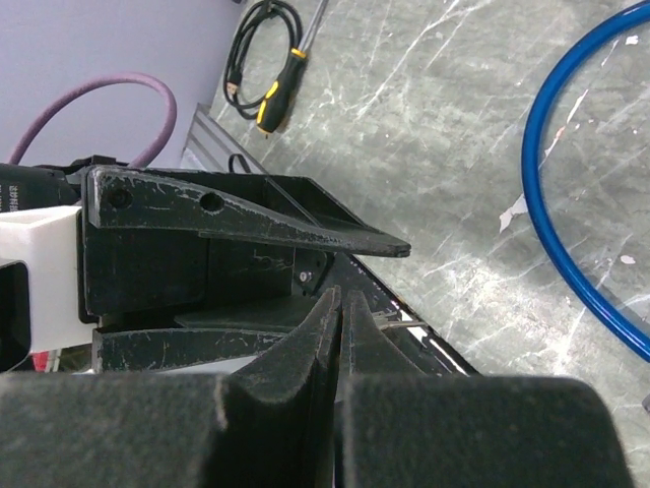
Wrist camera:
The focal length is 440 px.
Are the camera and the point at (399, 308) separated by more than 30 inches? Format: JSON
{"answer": false}
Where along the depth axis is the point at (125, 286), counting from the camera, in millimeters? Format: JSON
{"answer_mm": 186}
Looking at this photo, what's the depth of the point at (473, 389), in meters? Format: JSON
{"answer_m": 0.032}
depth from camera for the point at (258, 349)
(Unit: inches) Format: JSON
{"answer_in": 7.3}
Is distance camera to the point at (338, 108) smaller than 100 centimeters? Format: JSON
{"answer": true}
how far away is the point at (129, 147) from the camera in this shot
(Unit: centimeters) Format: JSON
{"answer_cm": 69.2}
